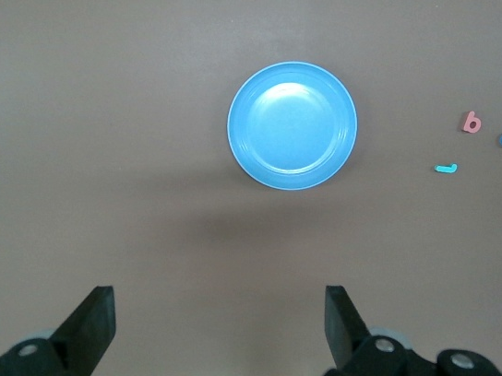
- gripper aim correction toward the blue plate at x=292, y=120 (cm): right: 8.7, up: 8.7
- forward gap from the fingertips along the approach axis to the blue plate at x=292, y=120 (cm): 40.6
